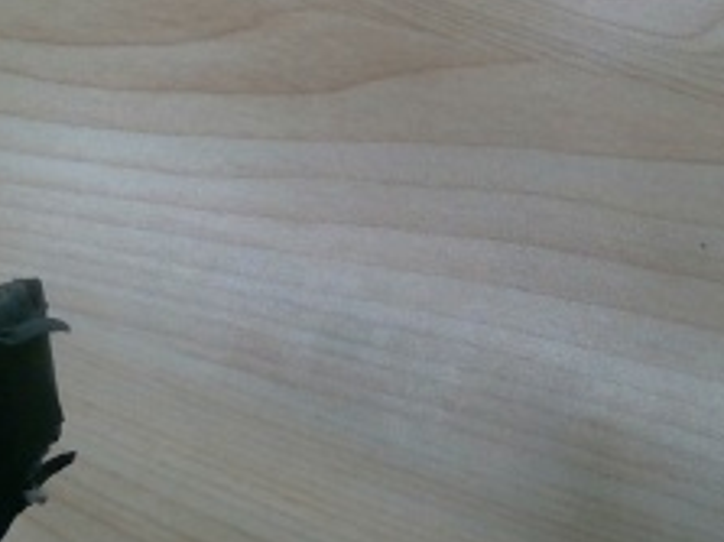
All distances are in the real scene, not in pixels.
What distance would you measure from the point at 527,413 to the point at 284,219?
61mm

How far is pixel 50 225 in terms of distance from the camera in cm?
14.7

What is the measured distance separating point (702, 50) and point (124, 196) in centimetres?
13.0

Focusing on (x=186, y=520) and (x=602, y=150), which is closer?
(x=186, y=520)

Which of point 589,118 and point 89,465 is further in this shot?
point 589,118

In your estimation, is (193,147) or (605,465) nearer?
(605,465)

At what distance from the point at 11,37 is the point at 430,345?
0.123m

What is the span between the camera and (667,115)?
0.150m

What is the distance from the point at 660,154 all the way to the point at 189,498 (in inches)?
4.53

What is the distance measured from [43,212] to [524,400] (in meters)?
0.105

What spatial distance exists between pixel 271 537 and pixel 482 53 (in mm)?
110

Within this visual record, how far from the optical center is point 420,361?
133mm

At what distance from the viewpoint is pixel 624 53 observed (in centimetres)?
15.6

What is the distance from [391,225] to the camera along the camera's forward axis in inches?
5.65

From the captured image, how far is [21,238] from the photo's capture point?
0.479ft

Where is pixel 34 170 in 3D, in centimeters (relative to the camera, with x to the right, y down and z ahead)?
(-7.2, -2.2, 15.2)

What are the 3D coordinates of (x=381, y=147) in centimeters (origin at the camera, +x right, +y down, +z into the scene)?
(0.4, -2.6, 15.0)

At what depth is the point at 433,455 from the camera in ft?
0.417

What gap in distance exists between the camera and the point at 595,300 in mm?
136

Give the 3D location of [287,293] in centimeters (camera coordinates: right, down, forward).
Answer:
(-1.5, 0.4, 13.9)

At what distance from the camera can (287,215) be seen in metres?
0.145
